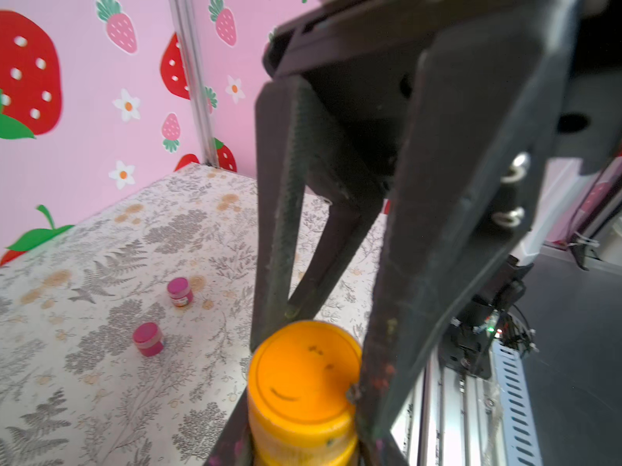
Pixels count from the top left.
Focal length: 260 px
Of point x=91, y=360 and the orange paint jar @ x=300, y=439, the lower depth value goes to the orange paint jar @ x=300, y=439.
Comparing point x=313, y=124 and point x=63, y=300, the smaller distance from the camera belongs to point x=313, y=124.
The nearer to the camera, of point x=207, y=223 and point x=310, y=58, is point x=310, y=58.
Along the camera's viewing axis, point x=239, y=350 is 37.7cm out.
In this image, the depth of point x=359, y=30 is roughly 6.2cm.
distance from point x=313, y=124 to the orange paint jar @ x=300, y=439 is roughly 7.6cm
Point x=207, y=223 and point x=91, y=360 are 31.1cm apart.
